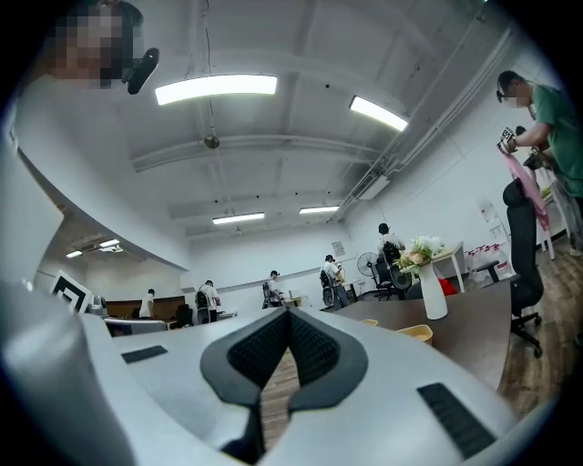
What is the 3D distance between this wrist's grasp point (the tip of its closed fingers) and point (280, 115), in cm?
271.1

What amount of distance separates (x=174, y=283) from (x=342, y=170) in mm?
5385

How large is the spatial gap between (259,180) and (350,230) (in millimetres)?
3787

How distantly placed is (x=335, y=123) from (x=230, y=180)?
2.450 metres

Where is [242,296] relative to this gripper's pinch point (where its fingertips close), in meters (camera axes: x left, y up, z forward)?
(1.379, -1.580, 3.556)

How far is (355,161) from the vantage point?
9.016ft

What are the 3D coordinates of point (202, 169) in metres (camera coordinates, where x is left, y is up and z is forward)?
(1.696, 1.340, 2.206)

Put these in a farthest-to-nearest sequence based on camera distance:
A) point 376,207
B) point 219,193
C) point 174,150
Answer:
point 376,207 → point 219,193 → point 174,150

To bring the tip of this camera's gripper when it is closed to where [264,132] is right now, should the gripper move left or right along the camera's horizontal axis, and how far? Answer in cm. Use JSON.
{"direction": "left", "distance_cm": 45.7}

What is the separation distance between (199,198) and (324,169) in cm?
308.0

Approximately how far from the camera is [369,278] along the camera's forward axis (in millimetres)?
4234

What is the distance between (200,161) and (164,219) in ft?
5.866

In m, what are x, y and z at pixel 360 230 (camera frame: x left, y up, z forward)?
(-2.435, 0.306, 4.531)

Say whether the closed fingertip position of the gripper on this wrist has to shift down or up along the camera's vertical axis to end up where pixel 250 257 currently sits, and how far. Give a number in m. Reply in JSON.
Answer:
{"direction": "down", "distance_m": 0.489}

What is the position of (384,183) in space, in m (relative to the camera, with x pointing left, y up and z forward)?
(-2.419, 1.449, 3.001)

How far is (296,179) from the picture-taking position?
10.481 feet

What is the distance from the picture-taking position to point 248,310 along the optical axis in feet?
11.649

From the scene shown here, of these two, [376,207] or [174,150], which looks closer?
[174,150]

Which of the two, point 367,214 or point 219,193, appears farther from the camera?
point 367,214

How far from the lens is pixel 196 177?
7.507 feet

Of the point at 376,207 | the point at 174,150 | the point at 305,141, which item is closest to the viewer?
the point at 174,150

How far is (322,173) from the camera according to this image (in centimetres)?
318.0

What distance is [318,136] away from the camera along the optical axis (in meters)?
2.318

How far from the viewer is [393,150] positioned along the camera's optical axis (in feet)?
7.706

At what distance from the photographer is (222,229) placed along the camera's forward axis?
383.4 cm

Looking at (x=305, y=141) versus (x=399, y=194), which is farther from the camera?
(x=399, y=194)

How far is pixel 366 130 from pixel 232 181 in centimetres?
311.5
